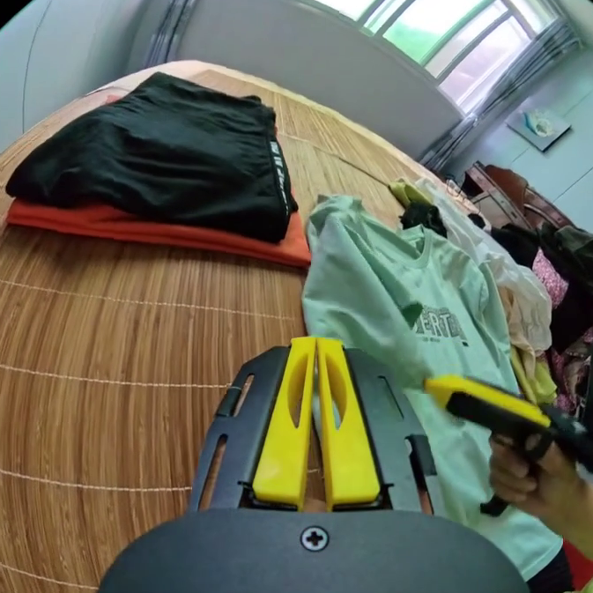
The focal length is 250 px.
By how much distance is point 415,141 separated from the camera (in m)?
1.877

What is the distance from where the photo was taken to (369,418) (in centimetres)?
7.3

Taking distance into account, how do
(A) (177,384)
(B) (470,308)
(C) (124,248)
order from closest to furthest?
(A) (177,384), (C) (124,248), (B) (470,308)

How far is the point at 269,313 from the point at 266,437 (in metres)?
0.145

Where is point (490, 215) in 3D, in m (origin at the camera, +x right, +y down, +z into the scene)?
(1.397, -0.673, 1.474)

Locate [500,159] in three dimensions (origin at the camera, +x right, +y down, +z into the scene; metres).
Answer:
(1.699, -1.298, 1.570)

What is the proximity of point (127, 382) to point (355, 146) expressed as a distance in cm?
86.7

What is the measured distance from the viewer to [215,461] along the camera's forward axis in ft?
0.202

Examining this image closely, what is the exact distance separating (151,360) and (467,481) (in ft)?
1.083

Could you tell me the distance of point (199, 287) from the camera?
0.194 meters

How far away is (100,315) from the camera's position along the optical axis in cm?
14.1

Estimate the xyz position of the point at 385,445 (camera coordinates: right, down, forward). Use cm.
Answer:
(2.7, 4.5, 6.3)

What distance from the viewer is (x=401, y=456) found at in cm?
5.9

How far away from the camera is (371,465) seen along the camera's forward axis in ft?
0.191

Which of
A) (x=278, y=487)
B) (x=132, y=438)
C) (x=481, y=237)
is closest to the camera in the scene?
(x=278, y=487)

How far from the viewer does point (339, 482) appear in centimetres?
5.4

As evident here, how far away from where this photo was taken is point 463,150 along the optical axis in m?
1.852

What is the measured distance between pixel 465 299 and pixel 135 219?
20.65 inches

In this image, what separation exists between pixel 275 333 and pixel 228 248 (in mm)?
90

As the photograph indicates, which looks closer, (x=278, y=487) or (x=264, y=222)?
(x=278, y=487)

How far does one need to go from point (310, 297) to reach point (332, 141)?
612 millimetres

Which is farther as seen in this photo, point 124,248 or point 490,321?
point 490,321

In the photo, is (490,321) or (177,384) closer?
(177,384)
